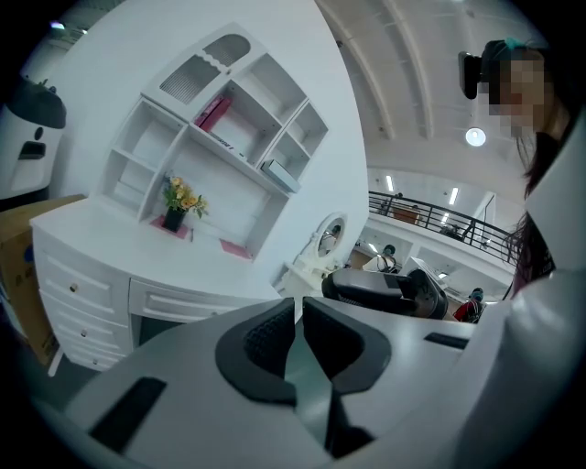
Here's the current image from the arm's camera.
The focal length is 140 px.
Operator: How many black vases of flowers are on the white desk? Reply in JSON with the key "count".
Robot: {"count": 1}
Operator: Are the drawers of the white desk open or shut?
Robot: Shut
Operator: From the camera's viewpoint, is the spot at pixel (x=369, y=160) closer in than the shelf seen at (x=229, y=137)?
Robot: Nope
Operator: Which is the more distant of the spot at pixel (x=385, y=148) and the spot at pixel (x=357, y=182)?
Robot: spot at pixel (x=385, y=148)
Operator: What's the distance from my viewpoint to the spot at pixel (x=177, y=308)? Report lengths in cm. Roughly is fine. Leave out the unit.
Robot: 35
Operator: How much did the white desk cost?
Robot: The photo doesn't show what the white desk cost.
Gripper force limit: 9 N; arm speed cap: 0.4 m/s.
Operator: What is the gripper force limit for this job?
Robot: The gripper force limit is 9 N.
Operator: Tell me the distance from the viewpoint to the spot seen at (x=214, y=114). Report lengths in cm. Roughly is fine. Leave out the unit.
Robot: 55
